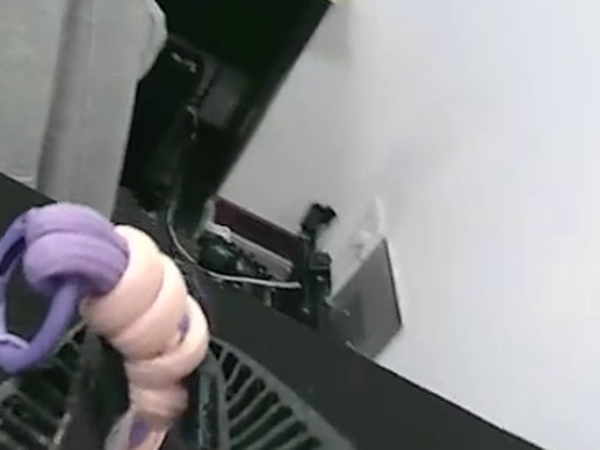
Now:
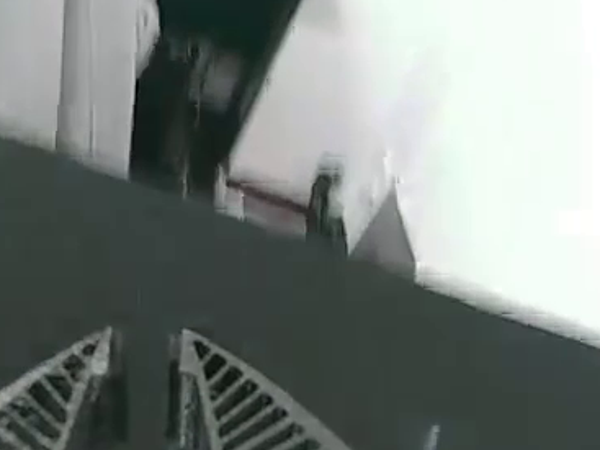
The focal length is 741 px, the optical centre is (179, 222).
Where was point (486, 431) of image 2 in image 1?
out of view
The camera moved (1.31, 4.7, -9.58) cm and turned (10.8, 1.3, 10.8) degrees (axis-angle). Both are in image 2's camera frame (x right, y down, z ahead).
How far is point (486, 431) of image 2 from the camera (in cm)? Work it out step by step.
In image 1: out of view, so can't triangulate
Depth ≈ 39.1 cm
